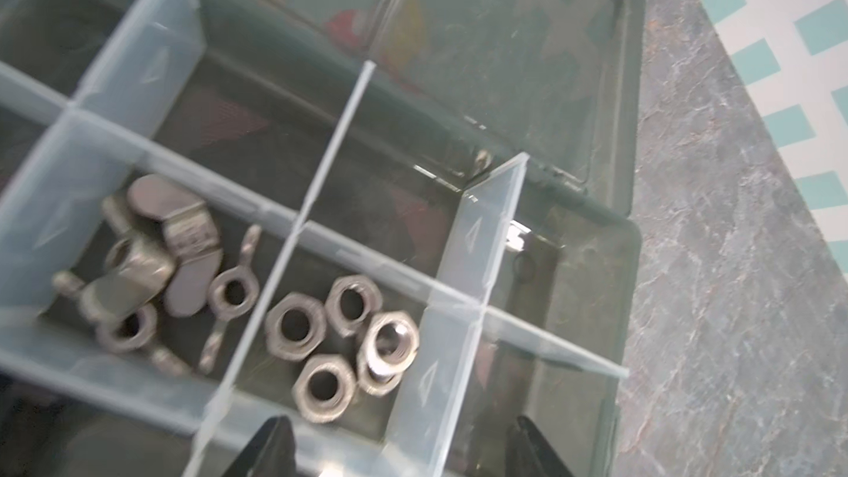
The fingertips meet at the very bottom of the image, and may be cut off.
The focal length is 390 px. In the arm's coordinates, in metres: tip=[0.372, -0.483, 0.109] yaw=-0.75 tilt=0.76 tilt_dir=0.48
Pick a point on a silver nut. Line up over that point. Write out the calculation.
Silver nut: at (292, 348)
Spot straight below the gripper: (334, 391)
Gap right in the image ~ -0.019 m
Gap up in the image ~ 0.017 m
Image right, in the arm's axes = (cos(yaw), sin(yaw)) = (cos(-0.75), sin(-0.75)) = (0.732, -0.682)
Image up, in the arm's axes = (-sin(yaw), cos(yaw)) = (0.682, 0.732)
Move = gap right * image right + gap up * image up = -0.019 * (0.732, -0.682) + 0.017 * (0.682, 0.732) = (-0.002, 0.025) m
Goal = tip + move = (0.372, -0.483) + (-0.002, 0.025) = (0.370, -0.458) m
Distance to move = sqrt((-0.002)**2 + 0.025**2) = 0.025 m
Lined up before the move (within 0.02 m)? 0.025 >= 0.02, so no
